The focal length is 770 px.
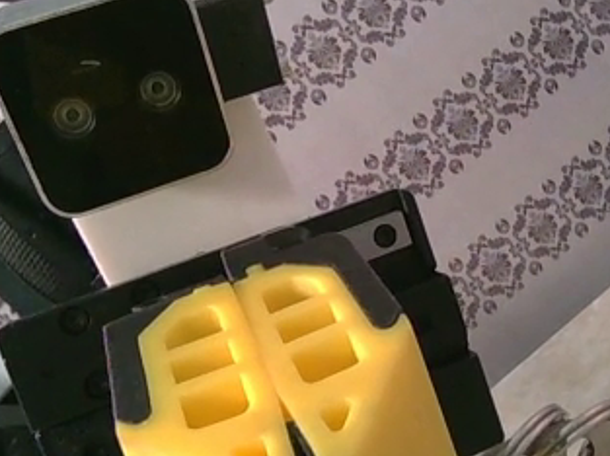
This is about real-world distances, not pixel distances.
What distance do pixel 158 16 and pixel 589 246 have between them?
0.680 m

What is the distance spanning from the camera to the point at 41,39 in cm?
15.3

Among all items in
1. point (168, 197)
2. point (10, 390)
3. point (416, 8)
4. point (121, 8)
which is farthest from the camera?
point (416, 8)

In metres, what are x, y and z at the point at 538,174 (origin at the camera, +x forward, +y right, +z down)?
(0.741, 0.230, -0.053)

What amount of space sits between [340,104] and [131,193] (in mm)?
557

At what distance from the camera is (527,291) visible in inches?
29.85

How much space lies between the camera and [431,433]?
0.400 feet

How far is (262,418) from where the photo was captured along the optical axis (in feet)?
0.378

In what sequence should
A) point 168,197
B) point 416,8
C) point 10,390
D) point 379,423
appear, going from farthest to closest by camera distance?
point 416,8 → point 10,390 → point 168,197 → point 379,423

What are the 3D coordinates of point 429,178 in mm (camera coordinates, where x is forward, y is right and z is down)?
(732, 120, -48)

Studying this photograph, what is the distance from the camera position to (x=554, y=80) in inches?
28.63

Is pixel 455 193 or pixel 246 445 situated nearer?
pixel 246 445

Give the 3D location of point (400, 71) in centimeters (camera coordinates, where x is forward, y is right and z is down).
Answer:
(71.4, 9.0, -14.7)

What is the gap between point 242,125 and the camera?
6.91 inches

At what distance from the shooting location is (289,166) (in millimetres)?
720

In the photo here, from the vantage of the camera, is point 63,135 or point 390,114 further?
point 390,114

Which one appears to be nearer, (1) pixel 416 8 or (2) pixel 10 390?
(2) pixel 10 390

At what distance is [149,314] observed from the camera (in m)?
0.152

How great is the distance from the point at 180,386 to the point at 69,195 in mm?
62

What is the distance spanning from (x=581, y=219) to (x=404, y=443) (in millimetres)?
690

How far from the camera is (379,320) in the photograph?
13.0cm

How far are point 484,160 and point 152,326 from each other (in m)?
0.628

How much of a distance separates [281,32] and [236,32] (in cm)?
55.0
